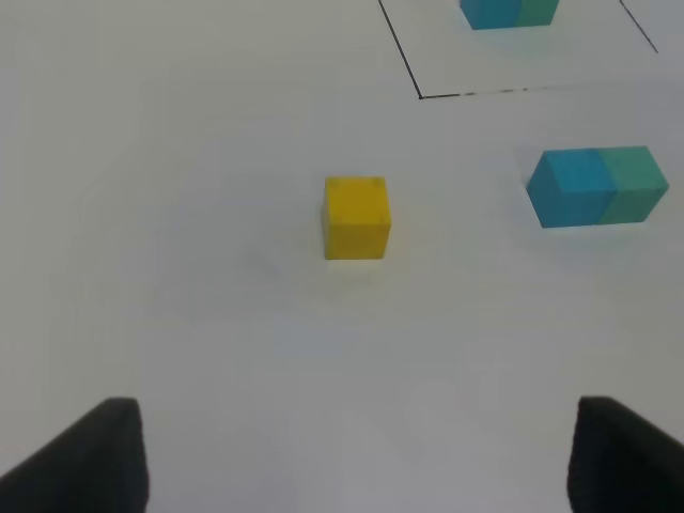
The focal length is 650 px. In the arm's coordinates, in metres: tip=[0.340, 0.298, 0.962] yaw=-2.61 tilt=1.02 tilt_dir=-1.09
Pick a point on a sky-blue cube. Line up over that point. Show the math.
Sky-blue cube: pixel (571, 187)
Going straight down, the gripper lands: below the image
Error right in the image ≈ 0.169 m
Error up in the image ≈ 0.251 m
Image right, in the arm's axes = (cos(yaw), sin(yaw)) = (cos(-2.61), sin(-2.61)) = (-0.862, -0.507)
Image up, in the arm's axes = (-sin(yaw), cos(yaw)) = (0.507, -0.862)
Move = error right · image right + error up · image up = 0.169 · (-0.862, -0.507) + 0.251 · (0.507, -0.862) = (-0.018, -0.302) m
Target = tip + move = (0.340, 0.298) + (-0.018, -0.302) = (0.322, -0.004) m
Distance to move = √((-0.018)² + (-0.302)²) = 0.303 m
Already lined up (within 0.02 m)? 0.303 ≥ 0.02, so no
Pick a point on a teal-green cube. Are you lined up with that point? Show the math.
Teal-green cube: pixel (635, 171)
Going straight down, the gripper lands: below the image
Error right in the image ≈ 0.218 m
Error up in the image ≈ 0.268 m
Image right, in the arm's axes = (cos(yaw), sin(yaw)) = (cos(-2.61), sin(-2.61)) = (-0.862, -0.507)
Image up, in the arm's axes = (-sin(yaw), cos(yaw)) = (0.507, -0.862)
Move = error right · image right + error up · image up = 0.218 · (-0.862, -0.507) + 0.268 · (0.507, -0.862) = (-0.052, -0.342) m
Target = tip + move = (0.340, 0.298) + (-0.052, -0.342) = (0.288, -0.044) m
Distance to move = √((-0.052)² + (-0.342)²) = 0.346 m
Lined up (within 0.02 m)? 0.346 ≥ 0.02, so no
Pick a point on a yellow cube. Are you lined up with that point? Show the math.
Yellow cube: pixel (357, 219)
Going straight down, the gripper lands: below the image
Error right in the image ≈ 0.021 m
Error up in the image ≈ 0.211 m
Image right, in the arm's axes = (cos(yaw), sin(yaw)) = (cos(-2.61), sin(-2.61)) = (-0.862, -0.507)
Image up, in the arm's axes = (-sin(yaw), cos(yaw)) = (0.507, -0.862)
Move = error right · image right + error up · image up = 0.021 · (-0.862, -0.507) + 0.211 · (0.507, -0.862) = (0.089, -0.193) m
Target = tip + move = (0.340, 0.298) + (0.089, -0.193) = (0.429, 0.105) m
Distance to move = √(0.089² + (-0.193)²) = 0.213 m
Lined up (within 0.02 m)? 0.213 ≥ 0.02, so no
